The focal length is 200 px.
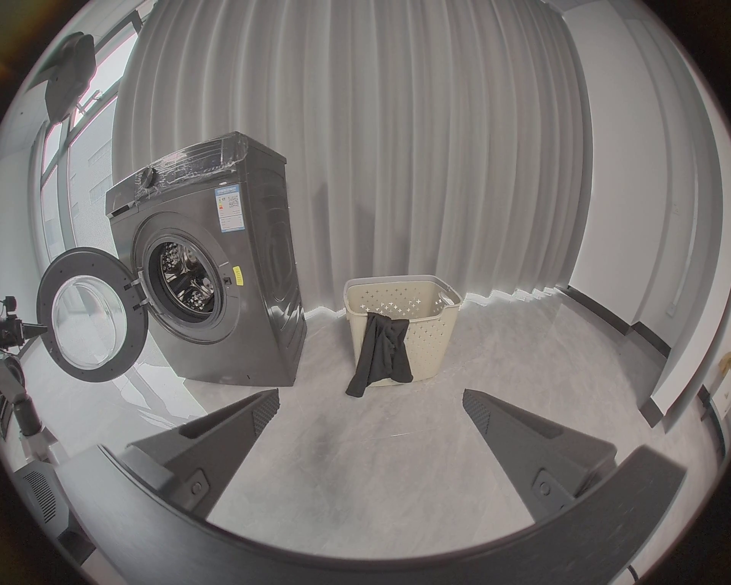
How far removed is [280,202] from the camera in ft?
2.15

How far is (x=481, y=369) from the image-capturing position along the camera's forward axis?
0.76 metres

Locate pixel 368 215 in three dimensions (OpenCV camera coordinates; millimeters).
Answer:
(16, -391, 970)

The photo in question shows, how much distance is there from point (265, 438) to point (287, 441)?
0.08 metres

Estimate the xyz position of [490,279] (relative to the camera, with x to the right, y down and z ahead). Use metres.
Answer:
(0.861, -0.086, 1.219)

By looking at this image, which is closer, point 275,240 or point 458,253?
point 275,240

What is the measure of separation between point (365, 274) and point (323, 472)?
940 millimetres

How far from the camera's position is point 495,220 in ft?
3.43

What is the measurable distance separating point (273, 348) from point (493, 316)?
1238 mm

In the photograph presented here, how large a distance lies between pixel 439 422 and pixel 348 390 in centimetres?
33.3

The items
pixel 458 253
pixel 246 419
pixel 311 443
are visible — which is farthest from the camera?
pixel 458 253

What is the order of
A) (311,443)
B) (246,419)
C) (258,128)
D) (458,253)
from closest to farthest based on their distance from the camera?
(246,419), (311,443), (258,128), (458,253)

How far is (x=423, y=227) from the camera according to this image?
1008 millimetres

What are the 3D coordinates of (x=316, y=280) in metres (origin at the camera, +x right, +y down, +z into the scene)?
(-0.290, -0.070, 1.145)

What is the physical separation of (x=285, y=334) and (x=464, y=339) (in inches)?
33.42

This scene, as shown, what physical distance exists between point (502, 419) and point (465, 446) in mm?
651

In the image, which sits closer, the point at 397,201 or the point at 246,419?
the point at 246,419

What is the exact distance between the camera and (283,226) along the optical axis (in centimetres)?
68.9

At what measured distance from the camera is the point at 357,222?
102.5cm

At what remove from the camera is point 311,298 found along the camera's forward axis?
1158 millimetres

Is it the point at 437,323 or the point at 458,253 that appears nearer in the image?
the point at 437,323

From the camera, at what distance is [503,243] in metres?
1.08

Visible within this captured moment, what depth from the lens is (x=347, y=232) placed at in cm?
104.1
